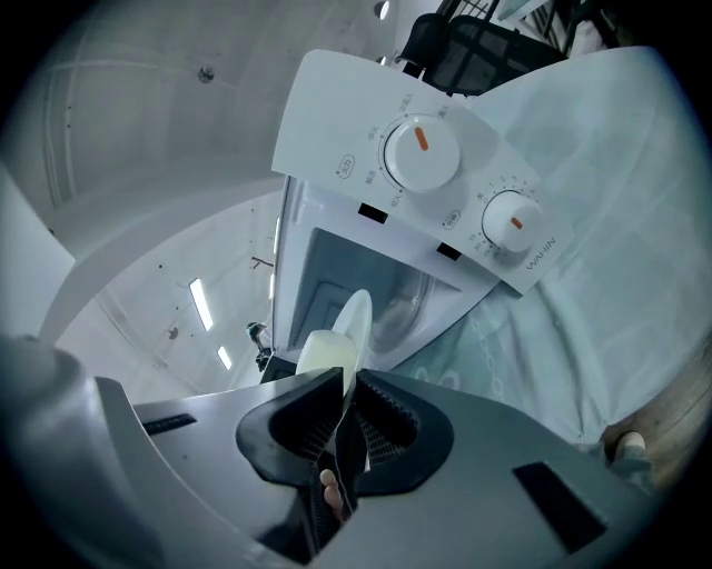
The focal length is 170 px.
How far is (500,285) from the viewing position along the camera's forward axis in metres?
0.17

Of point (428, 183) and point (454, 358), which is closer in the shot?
point (428, 183)

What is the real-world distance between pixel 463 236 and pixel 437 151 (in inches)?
2.55

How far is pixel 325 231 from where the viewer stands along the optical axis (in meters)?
0.16

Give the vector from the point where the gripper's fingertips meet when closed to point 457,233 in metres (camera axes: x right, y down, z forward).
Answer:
(0.084, -0.090, 0.005)

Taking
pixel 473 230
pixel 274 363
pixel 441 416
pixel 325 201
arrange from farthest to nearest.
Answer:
pixel 274 363 > pixel 325 201 > pixel 473 230 > pixel 441 416

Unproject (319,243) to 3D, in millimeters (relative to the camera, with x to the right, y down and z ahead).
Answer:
(-37, -41, 171)

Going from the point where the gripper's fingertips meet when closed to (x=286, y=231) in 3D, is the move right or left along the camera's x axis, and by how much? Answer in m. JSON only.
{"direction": "left", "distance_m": 0.058}

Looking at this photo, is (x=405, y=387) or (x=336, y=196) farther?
(x=336, y=196)

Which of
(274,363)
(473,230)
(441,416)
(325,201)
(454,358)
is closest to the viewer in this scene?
(441,416)

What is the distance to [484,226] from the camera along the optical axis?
10.0cm

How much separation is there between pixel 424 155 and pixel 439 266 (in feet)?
0.36

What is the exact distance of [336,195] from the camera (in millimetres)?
126

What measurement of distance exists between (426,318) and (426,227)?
16.0cm

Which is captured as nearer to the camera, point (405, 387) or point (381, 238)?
point (405, 387)

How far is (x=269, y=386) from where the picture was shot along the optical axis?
7.1 cm

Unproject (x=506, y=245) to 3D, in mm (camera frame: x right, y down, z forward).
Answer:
(117, -29, 102)

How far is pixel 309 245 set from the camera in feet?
0.52

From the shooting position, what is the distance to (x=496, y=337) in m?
0.15

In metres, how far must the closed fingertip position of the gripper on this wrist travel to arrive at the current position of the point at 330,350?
0.03

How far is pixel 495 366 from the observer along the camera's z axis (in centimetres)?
14.1

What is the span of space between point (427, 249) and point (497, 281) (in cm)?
10.1

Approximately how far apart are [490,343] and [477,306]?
0.06m

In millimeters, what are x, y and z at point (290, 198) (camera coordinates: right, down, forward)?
(-55, -73, 131)

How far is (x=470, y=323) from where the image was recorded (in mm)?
199

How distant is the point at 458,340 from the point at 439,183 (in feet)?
0.69

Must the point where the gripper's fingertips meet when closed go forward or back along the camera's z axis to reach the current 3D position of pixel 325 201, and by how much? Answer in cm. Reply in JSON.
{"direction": "forward", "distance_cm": 2.4}
